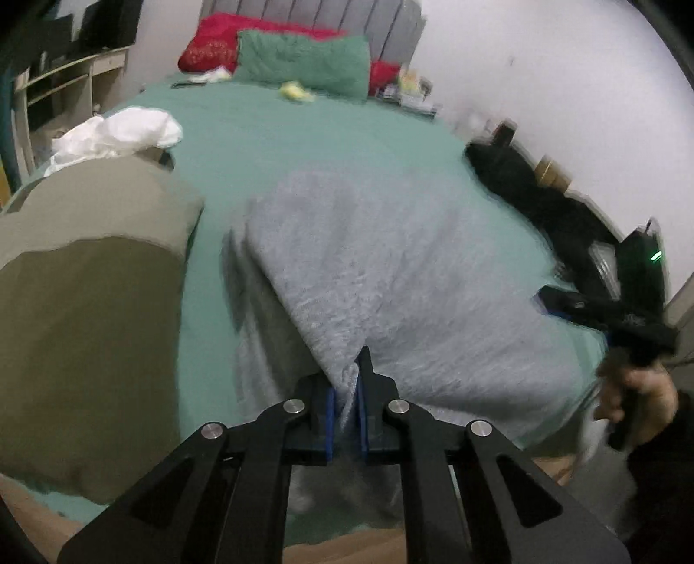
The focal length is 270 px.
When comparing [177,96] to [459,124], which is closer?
[177,96]

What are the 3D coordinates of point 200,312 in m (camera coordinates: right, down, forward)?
(-0.124, 0.024, 0.209)

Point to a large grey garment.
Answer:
(369,269)

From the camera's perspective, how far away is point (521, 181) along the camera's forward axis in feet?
1.932

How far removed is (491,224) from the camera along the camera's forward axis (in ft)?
1.679

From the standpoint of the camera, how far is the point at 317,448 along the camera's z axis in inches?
2.56

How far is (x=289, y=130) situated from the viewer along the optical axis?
54.5 centimetres

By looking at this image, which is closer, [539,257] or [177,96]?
[539,257]

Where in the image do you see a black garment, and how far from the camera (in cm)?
(534,200), 55.4 cm

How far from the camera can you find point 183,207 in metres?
0.238

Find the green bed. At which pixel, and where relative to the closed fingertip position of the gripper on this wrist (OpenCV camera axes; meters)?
[269, 130], offset (-0.165, -0.384, 0.389)

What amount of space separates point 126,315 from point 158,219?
0.332 ft

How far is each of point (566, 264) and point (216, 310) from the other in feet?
2.314

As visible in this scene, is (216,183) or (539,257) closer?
(216,183)

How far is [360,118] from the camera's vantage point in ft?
2.533

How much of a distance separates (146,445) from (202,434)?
0.108 meters

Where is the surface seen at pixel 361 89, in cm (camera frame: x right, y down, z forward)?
(8.3, -84.5, 93.5)

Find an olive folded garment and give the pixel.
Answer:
(87, 313)

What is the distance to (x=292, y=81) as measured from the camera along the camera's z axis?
2.863 feet

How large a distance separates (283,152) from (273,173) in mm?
94

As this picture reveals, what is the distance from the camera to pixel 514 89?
5.341 feet
